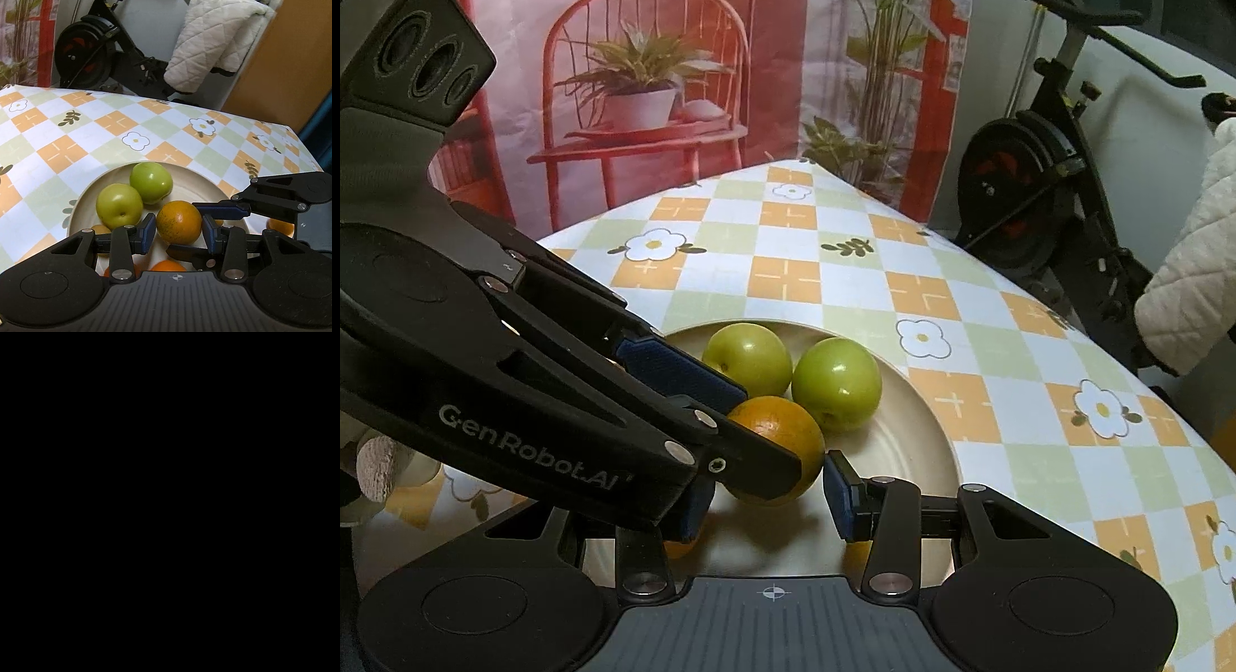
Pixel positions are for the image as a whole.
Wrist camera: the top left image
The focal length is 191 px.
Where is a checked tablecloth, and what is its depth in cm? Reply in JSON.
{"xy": [55, 153], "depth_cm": 21.7}
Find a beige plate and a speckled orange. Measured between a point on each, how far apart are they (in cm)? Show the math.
Beige plate: pixel (80, 209), depth: about 16.2 cm
Speckled orange: pixel (179, 222), depth: about 15.2 cm
Offset in the image plane: about 9.5 cm
Depth offset = 16.2 - 15.2 = 1.0 cm
Distance = sqrt(offset in the image plane^2 + depth offset^2) = sqrt(9.5^2 + 1.0^2) = 9.6 cm
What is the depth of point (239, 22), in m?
0.554
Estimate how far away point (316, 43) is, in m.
0.420
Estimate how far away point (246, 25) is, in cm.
59.2
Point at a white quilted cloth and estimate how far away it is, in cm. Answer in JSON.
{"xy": [208, 46], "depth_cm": 62.8}
